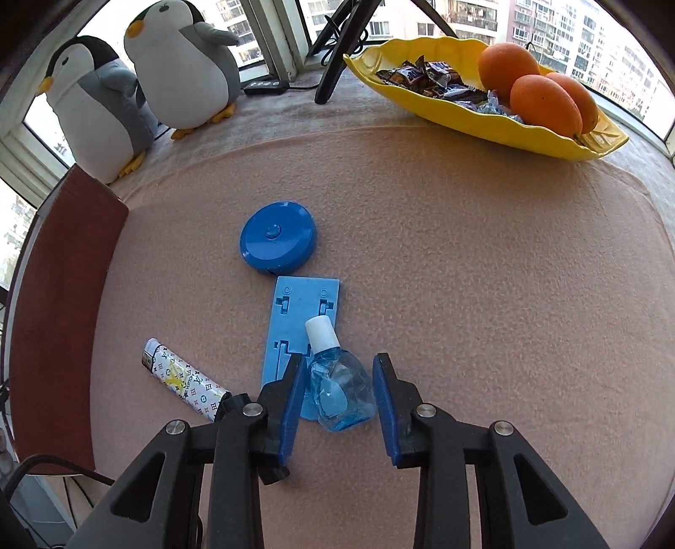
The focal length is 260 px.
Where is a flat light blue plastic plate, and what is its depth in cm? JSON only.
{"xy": [302, 327], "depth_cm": 13.7}
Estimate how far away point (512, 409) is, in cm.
10.7
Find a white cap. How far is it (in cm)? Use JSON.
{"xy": [322, 334], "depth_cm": 12.5}
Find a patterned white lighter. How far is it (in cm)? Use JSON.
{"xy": [183, 378], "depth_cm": 13.5}
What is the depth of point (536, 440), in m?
0.097
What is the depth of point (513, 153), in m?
0.161
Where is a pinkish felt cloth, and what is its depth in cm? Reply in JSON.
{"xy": [484, 273], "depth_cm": 13.5}
